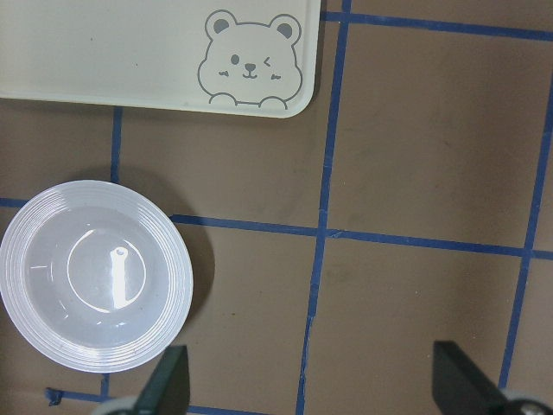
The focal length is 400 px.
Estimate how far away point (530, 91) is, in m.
0.44
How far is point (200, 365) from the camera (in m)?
0.50
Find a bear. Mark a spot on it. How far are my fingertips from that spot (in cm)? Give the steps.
Where the fingertips would meet: at (307, 352), depth ≈ 16.0 cm
Bear: at (248, 67), depth ≈ 44.6 cm
Ahead = object depth − fingertip depth = 44.6 − 16.0 = 28.6 cm
Right of the fingertips ≈ -4.5 cm
Down from the fingertips ≈ -21.3 cm
Distance = √(ahead² + right² + down²) = √(28.6² + (-4.5)² + (-21.3)²) = 35.9 cm
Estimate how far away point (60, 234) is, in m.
0.46
